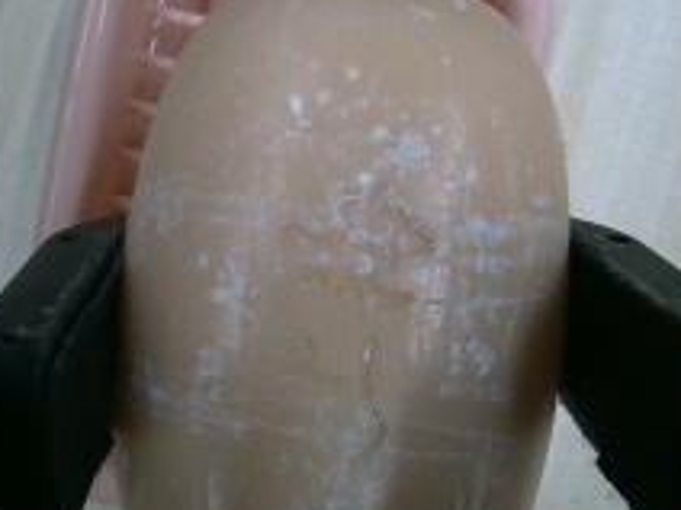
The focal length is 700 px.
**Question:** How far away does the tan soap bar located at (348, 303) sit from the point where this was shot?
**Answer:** Roughly 7.6 cm from the viewpoint.

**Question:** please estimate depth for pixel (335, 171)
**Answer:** 7.5 cm.

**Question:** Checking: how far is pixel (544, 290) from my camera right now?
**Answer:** Looks like 8.4 cm.

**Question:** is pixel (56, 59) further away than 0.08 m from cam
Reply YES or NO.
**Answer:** YES.

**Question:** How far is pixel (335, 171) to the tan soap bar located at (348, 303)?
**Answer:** Roughly 1.4 cm in a straight line.

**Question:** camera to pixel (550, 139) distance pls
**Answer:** About 8.7 cm.

